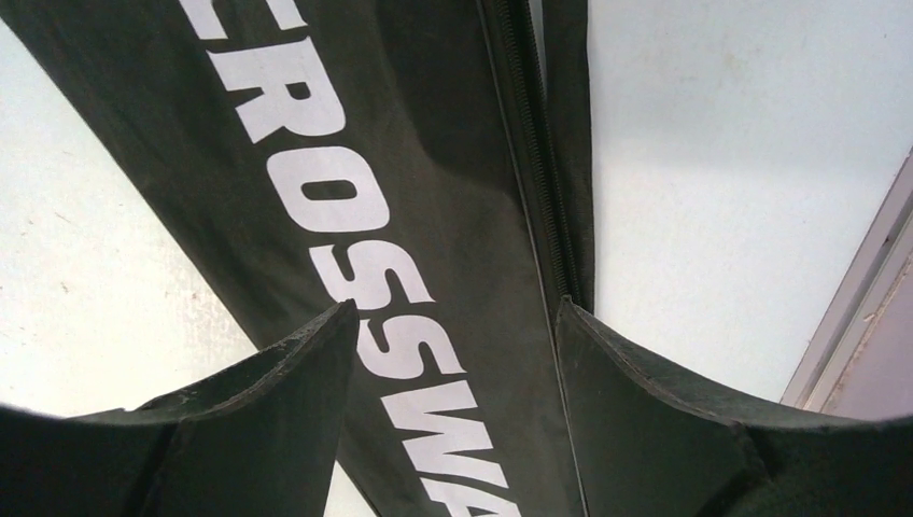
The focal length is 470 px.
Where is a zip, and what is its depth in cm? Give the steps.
Pixel: (511, 53)
Edges: (514, 159), (553, 150)
Apparent size = sqrt((553 - 514)^2 + (159 - 150)^2) = 40 px
Actual size ≈ 1.7 cm
Distance from the camera = focal length * actual size / apparent size = 470 * 1.7 / 40 = 20.0 cm
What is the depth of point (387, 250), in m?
0.227
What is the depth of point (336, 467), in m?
0.278
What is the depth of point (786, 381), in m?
0.232
